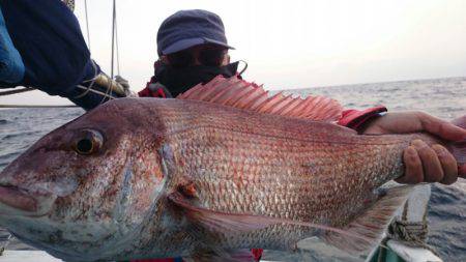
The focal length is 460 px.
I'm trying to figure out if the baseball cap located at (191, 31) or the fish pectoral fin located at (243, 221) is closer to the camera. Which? the fish pectoral fin
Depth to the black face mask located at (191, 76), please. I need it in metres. 1.122 m
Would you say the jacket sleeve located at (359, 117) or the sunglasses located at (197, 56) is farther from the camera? the sunglasses
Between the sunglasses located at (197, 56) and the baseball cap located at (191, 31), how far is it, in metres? 0.075 m
